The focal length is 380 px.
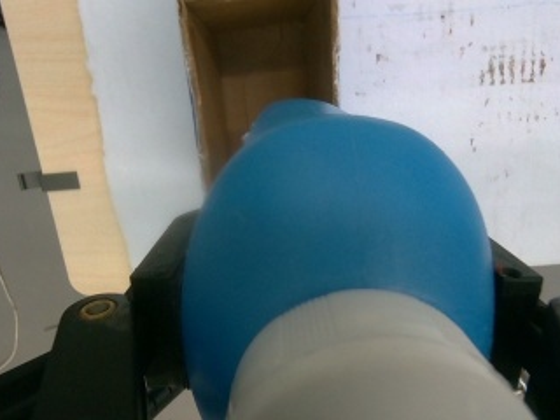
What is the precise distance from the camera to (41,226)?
114.9 centimetres

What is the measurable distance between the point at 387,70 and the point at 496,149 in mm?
155

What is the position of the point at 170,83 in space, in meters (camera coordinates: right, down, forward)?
(-0.117, -0.136, 0.407)

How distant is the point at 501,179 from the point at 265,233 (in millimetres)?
452

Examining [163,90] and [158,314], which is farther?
[163,90]

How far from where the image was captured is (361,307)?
61 millimetres

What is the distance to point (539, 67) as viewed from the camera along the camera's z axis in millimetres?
406

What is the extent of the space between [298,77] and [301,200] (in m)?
0.355

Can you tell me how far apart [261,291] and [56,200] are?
469mm

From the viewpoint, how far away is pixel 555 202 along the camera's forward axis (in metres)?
0.444

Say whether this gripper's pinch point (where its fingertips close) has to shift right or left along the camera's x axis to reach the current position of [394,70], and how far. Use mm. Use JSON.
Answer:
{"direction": "right", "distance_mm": 113}

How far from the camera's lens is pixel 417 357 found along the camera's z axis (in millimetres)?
48

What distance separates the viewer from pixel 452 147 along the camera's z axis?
0.429 meters

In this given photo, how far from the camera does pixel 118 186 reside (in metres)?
0.439

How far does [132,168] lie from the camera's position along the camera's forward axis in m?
0.432

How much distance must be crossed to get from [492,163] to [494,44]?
12.8 cm

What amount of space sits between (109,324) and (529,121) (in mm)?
484

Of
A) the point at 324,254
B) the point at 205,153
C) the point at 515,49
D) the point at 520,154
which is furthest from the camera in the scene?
the point at 520,154

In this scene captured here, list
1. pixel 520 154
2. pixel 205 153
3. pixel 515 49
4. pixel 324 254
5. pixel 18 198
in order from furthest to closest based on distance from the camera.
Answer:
pixel 18 198
pixel 520 154
pixel 515 49
pixel 205 153
pixel 324 254

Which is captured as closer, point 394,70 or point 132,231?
point 394,70

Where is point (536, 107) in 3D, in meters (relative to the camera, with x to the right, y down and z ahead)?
(0.283, -0.113, 0.416)

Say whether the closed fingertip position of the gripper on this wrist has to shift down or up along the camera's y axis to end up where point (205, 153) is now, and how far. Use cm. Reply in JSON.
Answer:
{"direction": "up", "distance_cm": 4.8}

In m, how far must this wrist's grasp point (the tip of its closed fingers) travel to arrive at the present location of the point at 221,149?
0.244

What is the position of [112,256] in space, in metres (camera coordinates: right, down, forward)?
(-0.208, 0.058, 0.471)

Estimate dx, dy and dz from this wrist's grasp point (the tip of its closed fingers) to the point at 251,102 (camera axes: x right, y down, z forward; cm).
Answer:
(-4.0, -12.2, 29.0)

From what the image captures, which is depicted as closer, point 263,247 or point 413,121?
point 263,247

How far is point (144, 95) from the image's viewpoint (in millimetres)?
410
